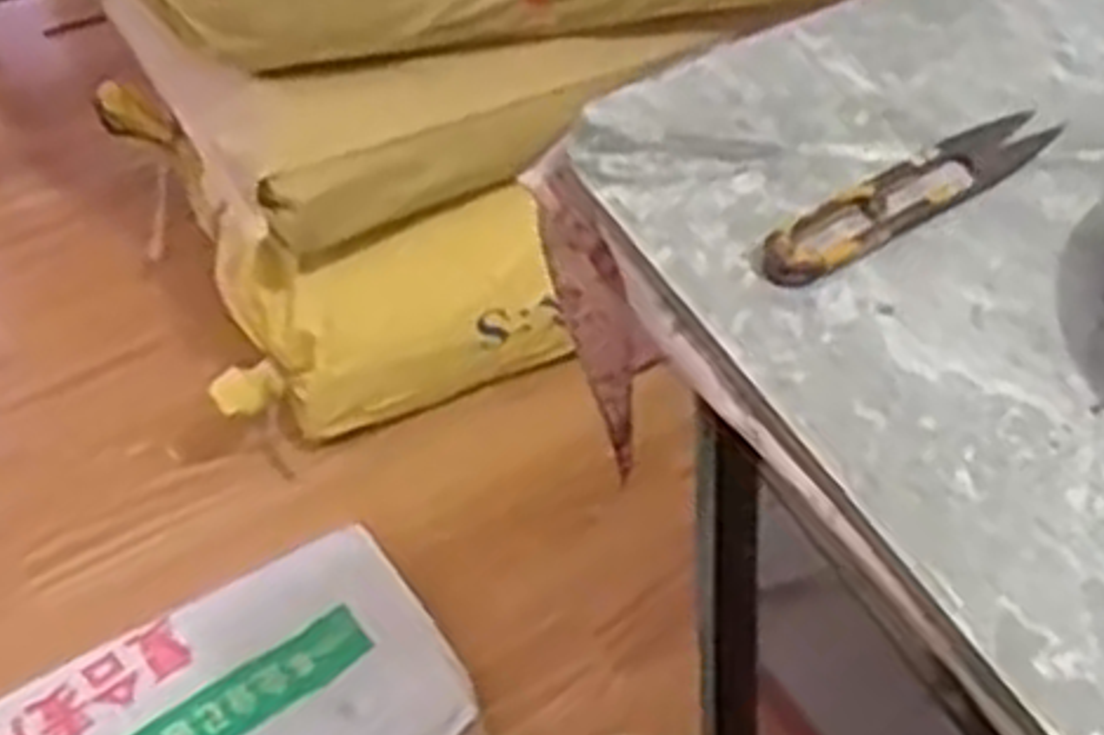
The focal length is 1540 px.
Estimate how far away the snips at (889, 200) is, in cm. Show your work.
Opposite edges: (768, 281), (1057, 124)
Real size ≈ 10.7 cm
Size in pixels = √((1057 - 768)² + (281 - 124)²) = 329 px
Depth = focal length × real size / size in pixels = 1540 × 10.7 / 329 = 50.1 cm
